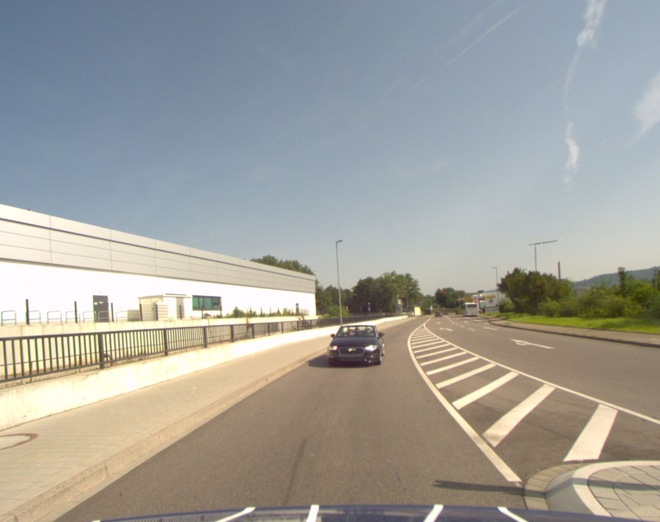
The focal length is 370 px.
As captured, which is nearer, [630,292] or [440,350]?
[440,350]

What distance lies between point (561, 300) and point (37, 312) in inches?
1791

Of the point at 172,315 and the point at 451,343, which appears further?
the point at 172,315

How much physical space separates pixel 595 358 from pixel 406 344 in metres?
8.30

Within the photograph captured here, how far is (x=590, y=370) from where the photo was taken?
9.79 meters

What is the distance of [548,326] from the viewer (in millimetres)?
27035

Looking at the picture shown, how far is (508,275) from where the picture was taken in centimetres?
6277

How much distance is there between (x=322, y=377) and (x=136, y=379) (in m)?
4.70

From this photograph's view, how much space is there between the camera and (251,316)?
115 ft

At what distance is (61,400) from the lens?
230 inches

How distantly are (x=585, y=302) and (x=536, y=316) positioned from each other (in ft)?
13.9

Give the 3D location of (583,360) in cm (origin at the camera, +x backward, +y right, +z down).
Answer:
(-1152, 799, 318)

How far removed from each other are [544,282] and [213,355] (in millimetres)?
43552

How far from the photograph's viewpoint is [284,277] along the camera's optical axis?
171 feet

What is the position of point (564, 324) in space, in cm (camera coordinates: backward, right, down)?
(-2645, 1673, 465)

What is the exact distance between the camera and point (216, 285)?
123 ft

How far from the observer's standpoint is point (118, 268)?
26371 millimetres

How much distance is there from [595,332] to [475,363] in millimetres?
12567

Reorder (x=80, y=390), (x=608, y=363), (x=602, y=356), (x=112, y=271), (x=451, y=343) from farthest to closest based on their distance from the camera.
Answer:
(x=112, y=271) → (x=451, y=343) → (x=602, y=356) → (x=608, y=363) → (x=80, y=390)

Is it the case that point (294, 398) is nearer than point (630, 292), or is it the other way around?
point (294, 398)

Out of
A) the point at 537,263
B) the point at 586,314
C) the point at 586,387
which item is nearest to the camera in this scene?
the point at 586,387

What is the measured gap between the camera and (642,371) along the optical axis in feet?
30.9

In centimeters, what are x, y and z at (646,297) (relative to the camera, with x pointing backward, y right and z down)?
(-3183, 2659, 325)
